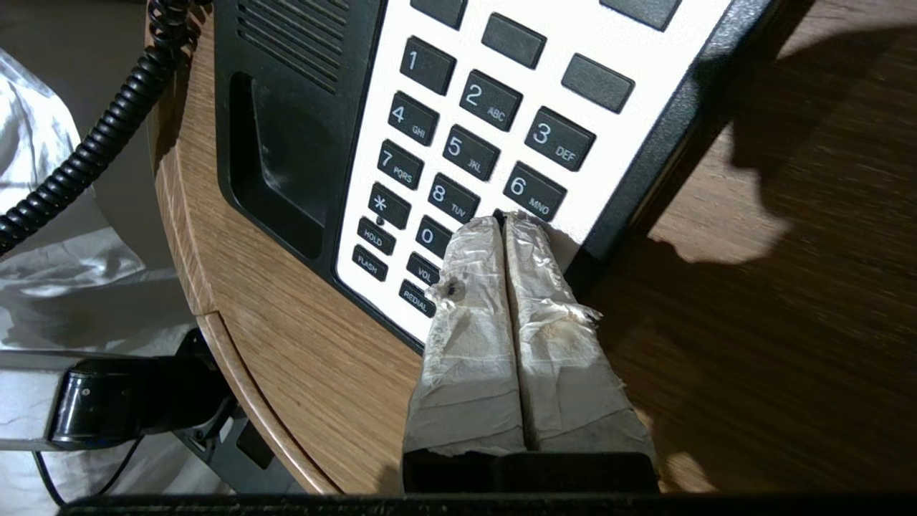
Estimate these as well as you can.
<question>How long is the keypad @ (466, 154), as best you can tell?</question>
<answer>~15 millimeters</answer>
